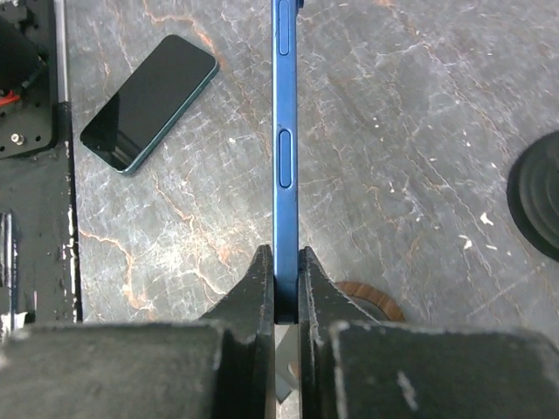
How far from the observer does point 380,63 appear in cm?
34.5

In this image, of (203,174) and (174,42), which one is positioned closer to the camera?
(203,174)

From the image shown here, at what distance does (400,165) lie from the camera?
12.48 inches

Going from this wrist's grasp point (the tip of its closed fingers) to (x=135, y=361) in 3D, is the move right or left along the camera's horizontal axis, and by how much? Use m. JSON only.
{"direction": "left", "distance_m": 0.016}

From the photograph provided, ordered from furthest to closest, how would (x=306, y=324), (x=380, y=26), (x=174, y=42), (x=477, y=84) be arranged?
(x=174, y=42), (x=380, y=26), (x=477, y=84), (x=306, y=324)

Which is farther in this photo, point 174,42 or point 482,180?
point 174,42

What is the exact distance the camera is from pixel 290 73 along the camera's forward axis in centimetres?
11.2

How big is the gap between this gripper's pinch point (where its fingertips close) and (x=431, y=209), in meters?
0.196

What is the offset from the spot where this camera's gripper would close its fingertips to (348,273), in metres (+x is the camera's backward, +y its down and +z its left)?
(-0.153, 0.034, -0.052)

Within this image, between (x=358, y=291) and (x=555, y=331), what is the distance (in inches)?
5.66

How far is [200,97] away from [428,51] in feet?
0.717

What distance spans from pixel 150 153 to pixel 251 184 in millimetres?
107

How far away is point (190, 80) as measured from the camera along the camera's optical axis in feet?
1.211

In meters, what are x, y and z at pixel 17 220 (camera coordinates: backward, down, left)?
(-0.370, 0.011, 0.253)

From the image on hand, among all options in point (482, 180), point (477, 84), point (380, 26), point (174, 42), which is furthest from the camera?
point (174, 42)

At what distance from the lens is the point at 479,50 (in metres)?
0.331

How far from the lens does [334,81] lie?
34.9cm

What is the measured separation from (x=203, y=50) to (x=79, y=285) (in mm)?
252

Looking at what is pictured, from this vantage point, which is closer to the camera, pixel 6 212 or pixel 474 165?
pixel 474 165

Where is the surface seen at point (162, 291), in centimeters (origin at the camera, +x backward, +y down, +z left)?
(-32.7, 7.0, 10.1)

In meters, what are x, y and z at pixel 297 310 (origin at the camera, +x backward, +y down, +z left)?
(-0.085, 0.023, -0.004)

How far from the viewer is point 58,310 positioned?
0.341m

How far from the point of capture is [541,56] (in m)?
0.319

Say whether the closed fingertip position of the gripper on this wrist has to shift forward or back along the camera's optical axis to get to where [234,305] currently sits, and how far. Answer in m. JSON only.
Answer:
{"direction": "back", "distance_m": 0.061}

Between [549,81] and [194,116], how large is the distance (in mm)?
318

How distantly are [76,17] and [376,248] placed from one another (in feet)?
1.361

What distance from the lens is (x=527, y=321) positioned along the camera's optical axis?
26.9 cm
